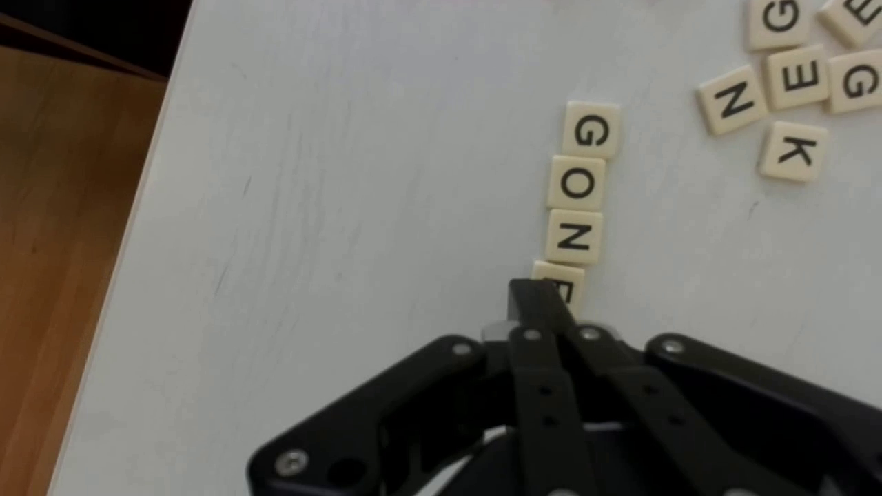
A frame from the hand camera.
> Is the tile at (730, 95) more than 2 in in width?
No
